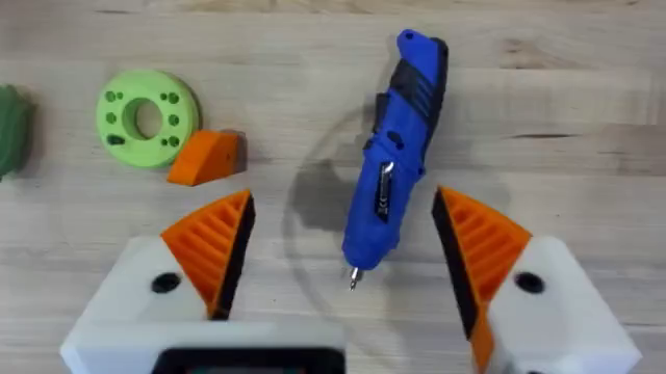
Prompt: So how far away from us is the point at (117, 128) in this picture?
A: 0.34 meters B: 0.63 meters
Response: A

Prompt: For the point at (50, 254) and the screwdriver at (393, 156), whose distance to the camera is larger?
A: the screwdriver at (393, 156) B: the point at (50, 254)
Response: B

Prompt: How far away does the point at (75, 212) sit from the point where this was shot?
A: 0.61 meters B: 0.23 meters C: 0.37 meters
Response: C

